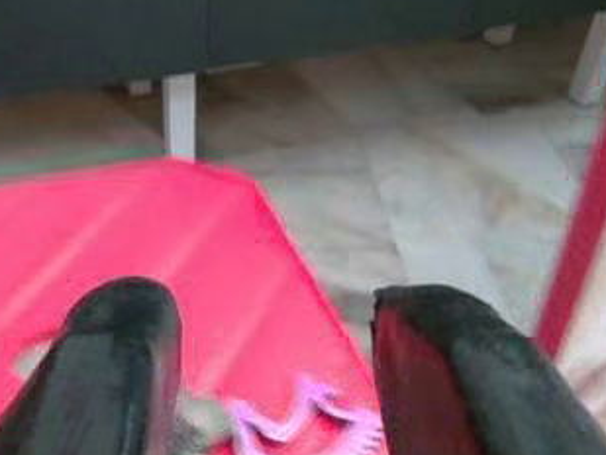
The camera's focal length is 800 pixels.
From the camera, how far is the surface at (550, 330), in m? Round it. 0.37m
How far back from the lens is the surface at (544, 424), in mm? 66mm
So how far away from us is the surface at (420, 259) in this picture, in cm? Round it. 108cm
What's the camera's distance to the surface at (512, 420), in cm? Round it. 7cm
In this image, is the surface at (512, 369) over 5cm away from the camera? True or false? true
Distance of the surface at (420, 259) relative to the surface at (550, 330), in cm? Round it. 71cm
